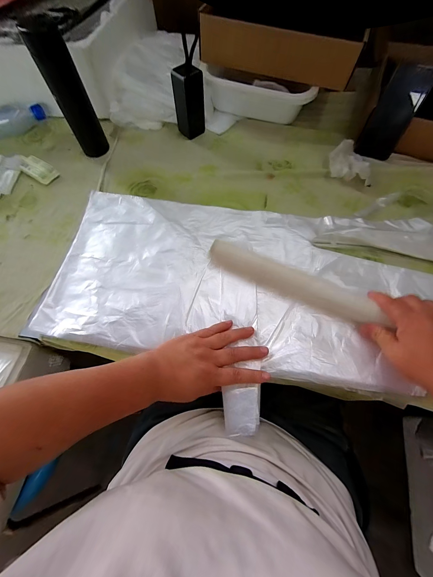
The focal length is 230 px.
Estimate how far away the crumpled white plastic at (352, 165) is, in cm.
53.6
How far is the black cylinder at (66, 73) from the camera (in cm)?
47.6
